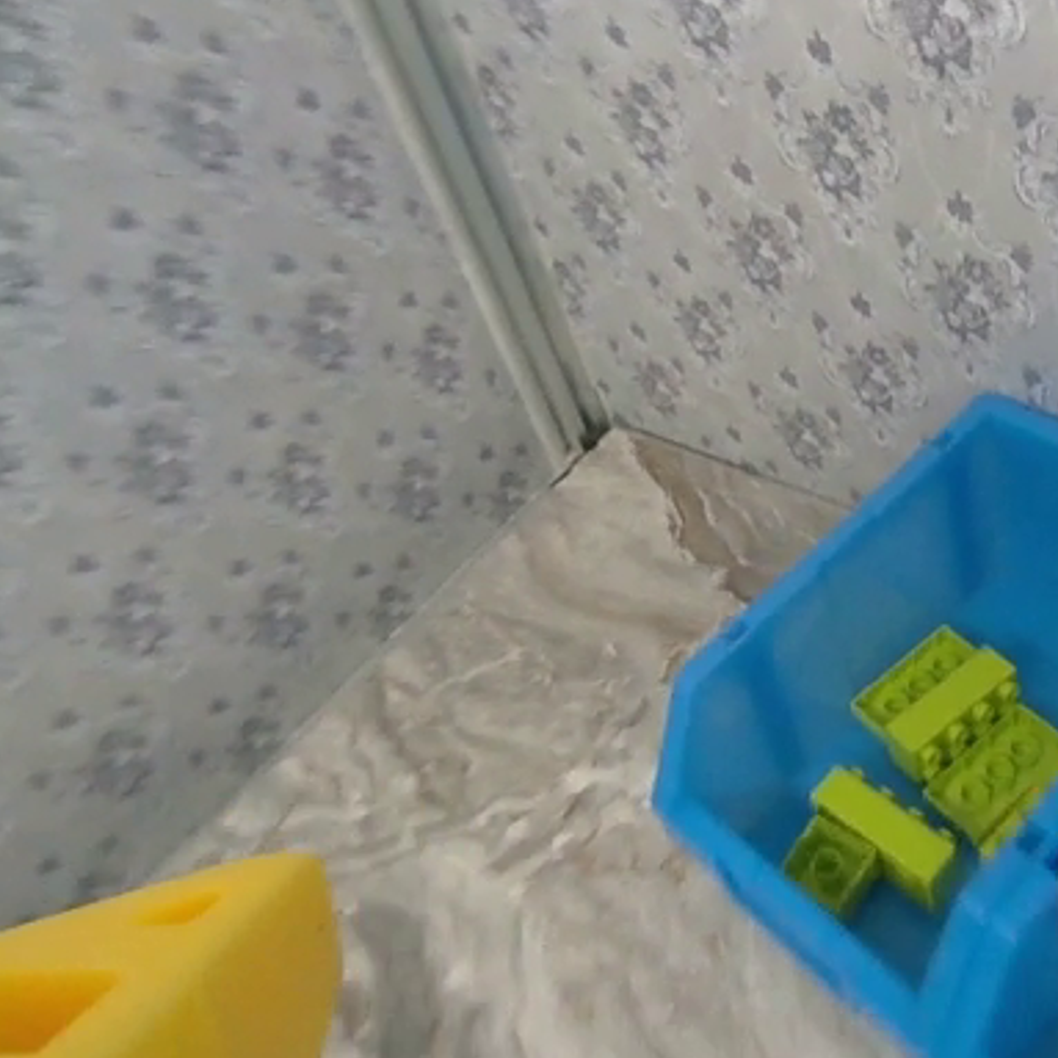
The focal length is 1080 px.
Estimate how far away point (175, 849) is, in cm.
58.7
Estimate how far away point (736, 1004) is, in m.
0.45
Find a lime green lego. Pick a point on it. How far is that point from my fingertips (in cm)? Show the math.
Where the fingertips would meet: pixel (701, 893), depth ≈ 9.3 cm
Lime green lego: pixel (915, 854), depth ≈ 44.2 cm
Ahead = object depth - fingertip depth = 44.2 - 9.3 = 34.9 cm
Right of the fingertips ≈ 9.2 cm
Down from the fingertips ≈ 11.7 cm
Straight-line distance = √(ahead² + right² + down²) = √(34.9² + 9.2² + 11.7²) = 37.9 cm
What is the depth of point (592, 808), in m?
0.54
